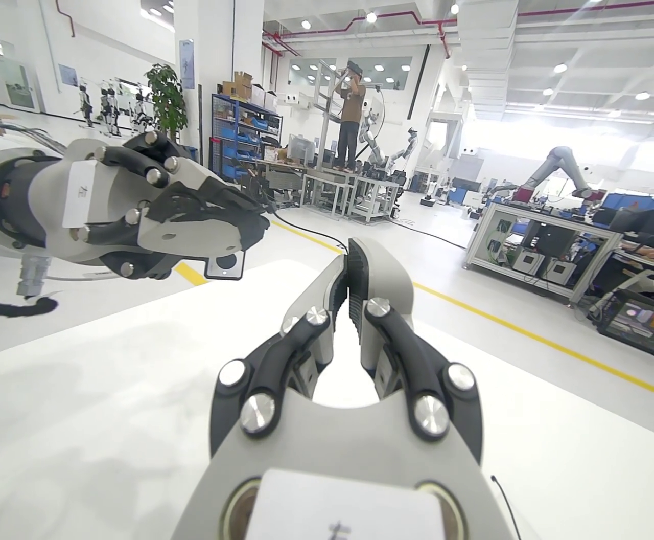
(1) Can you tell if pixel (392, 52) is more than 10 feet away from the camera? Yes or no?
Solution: yes
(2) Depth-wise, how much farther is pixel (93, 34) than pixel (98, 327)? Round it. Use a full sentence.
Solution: Seen from the camera, pixel (93, 34) lies further off than pixel (98, 327) by about 13 feet.
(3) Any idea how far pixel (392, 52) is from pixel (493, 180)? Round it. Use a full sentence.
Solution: A string stretched from pixel (392, 52) to pixel (493, 180) would measure 13 feet.
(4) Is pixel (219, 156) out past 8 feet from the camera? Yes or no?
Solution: yes
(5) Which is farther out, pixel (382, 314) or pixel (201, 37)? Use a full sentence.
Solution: From the camera's viewpoint, the farther of pixel (382, 314) and pixel (201, 37) is pixel (201, 37).
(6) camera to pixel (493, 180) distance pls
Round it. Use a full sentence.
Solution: The estimated depth of pixel (493, 180) from the camera is 19 feet.
